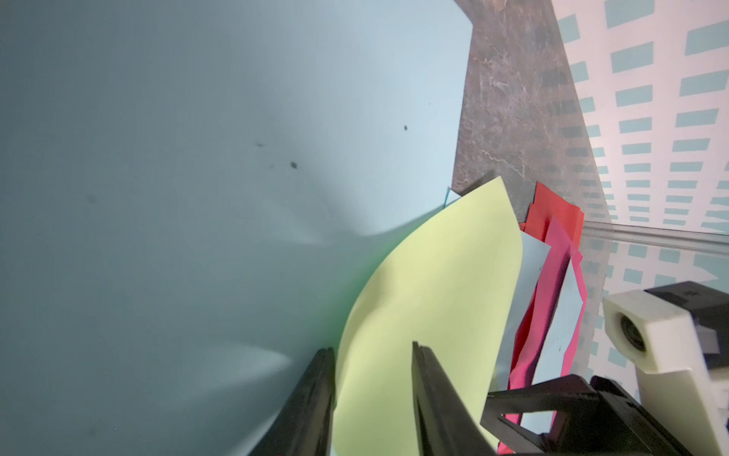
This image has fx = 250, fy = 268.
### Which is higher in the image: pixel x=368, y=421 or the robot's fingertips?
the robot's fingertips

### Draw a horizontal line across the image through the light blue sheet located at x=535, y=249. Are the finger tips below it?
yes

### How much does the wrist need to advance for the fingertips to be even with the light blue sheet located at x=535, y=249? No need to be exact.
5 inches

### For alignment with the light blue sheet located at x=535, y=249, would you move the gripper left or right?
right

